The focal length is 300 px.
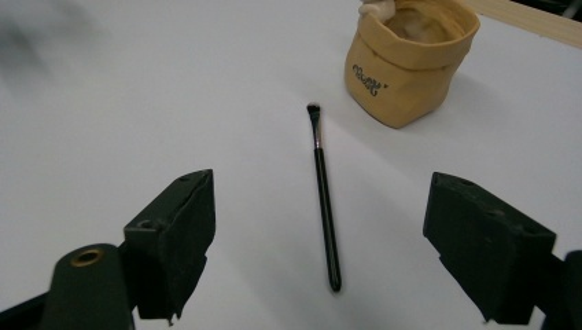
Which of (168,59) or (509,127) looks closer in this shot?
(509,127)

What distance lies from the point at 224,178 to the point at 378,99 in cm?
13.1

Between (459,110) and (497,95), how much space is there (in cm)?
4.2

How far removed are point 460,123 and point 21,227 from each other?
0.340 meters

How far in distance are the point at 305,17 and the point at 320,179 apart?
222mm

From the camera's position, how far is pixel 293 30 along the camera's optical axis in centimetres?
32.8

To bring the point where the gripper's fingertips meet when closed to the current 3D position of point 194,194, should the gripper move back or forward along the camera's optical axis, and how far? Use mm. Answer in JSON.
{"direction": "back", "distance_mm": 31}

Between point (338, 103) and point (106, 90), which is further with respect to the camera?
point (106, 90)

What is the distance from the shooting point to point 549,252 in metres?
0.064

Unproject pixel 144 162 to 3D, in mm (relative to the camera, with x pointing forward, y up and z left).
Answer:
(236, 1, 116)

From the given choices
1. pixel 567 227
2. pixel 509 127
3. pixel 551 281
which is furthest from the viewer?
pixel 509 127

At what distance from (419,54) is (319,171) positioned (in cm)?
9.9

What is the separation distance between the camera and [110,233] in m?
0.204

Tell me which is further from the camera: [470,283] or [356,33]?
[356,33]

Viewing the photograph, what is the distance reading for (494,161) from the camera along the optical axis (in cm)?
21.8

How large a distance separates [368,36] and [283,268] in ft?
0.542

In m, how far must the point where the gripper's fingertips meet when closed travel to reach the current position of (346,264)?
0.090

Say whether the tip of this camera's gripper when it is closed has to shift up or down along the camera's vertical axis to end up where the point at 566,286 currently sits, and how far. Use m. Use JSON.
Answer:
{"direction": "down", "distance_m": 0.018}

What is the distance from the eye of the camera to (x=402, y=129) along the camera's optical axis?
239 millimetres

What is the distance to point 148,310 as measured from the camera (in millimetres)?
69

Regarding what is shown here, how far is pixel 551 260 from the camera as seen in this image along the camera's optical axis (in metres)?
0.064

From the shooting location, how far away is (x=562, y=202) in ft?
0.645

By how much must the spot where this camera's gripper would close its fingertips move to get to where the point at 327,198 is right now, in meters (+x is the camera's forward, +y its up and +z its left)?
(0.091, -0.017, -0.016)

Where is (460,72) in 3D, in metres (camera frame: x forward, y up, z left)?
(0.277, 0.086, -0.159)

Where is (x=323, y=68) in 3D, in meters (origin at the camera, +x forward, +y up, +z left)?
(0.287, 0.093, -0.032)

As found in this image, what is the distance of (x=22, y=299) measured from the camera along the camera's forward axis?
0.183 m

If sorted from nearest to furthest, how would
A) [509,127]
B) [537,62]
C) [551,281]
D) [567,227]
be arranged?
[551,281]
[567,227]
[509,127]
[537,62]
